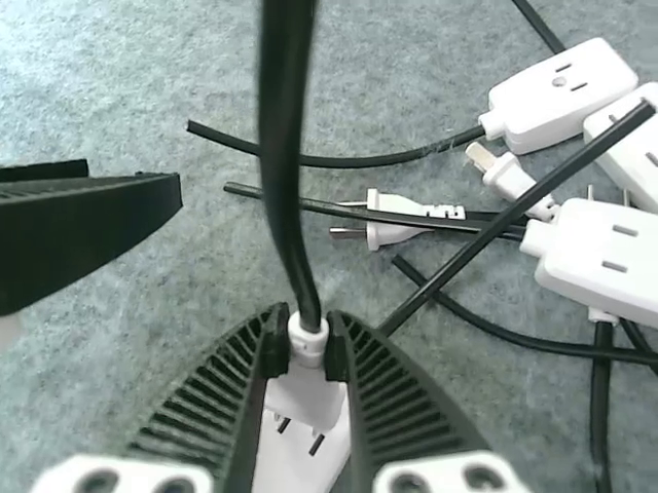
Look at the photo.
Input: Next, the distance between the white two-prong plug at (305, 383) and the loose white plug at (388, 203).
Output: 0.086 m.
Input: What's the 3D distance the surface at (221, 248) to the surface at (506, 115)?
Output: 0.132 m.
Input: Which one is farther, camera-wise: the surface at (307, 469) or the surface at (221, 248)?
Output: The surface at (221, 248).
